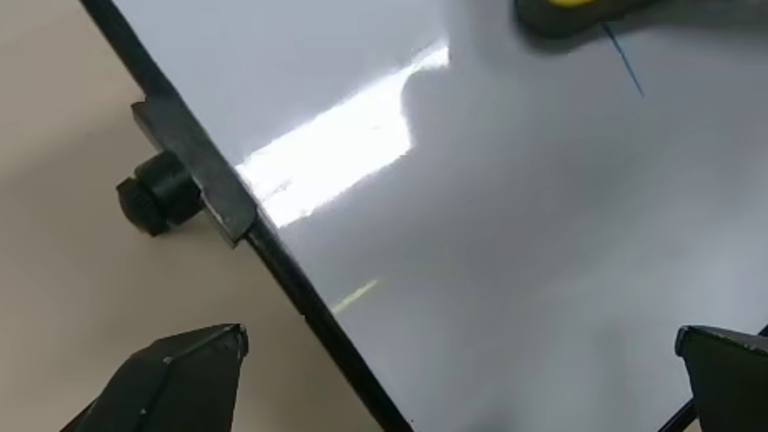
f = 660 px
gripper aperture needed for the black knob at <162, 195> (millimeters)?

Somewhere near 15 millimeters.

